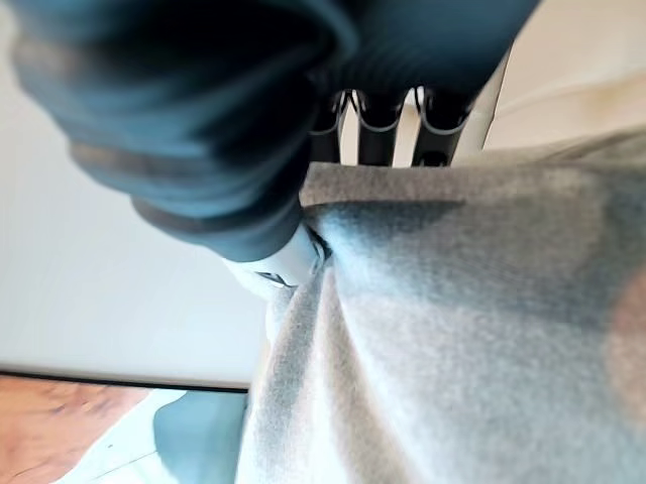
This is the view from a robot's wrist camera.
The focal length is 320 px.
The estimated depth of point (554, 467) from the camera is 0.093 meters.
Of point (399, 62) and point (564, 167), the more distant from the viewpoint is point (564, 167).
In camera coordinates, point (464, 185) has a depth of 0.112 meters.
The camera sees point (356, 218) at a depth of 0.117 meters.
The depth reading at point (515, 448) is 0.097 meters.
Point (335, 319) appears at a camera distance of 0.120 meters.
